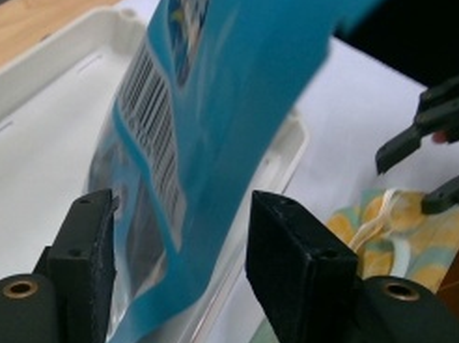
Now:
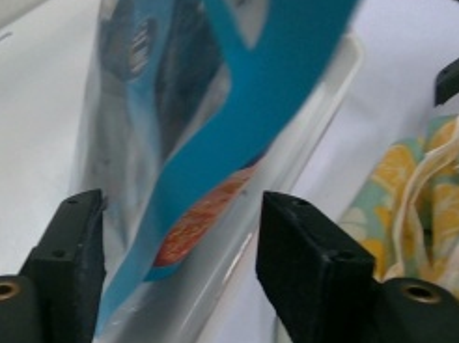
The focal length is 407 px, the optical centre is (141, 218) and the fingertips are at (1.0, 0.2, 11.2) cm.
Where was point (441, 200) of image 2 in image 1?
[367, 266]
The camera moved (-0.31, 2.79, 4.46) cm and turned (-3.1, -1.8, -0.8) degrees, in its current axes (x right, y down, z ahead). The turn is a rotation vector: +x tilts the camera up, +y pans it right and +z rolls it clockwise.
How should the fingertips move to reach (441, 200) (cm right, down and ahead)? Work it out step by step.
Same point in image 1: (367, 266)
Lens distortion: small
Without the rotation = (367, 266) rotated by (3.1, 1.8, 0.8) degrees = (382, 248)
Disparity in x = 382 - 441 = -59 px
Pixels from centre = 382 - 141 = 241 px
Depth = (focal length * move right - pixels from centre * move ahead) / disparity = (407 * (-0.31) - 241 * 4.46) / (-59) = (-126.17 - 1074.86) / (-59) = -1201.03 / (-59) = 20.4 cm
Right of the camera = (x - centre x) * depth / focal length = (441 - 141) * 20.4 / 407 = 15.0 cm
Down from the camera = (y - centre y) * depth / focal length = (200 - 218) * 20.4 / 407 = -0.9 cm
From the fingertips = (right, down, depth) - fingertips = (15.0, -0.9, 20.4) - (1.0, 0.2, 11.2) = (14.0, -1.1, 9.2) cm
If I closed now, would that point be between the fingertips? no
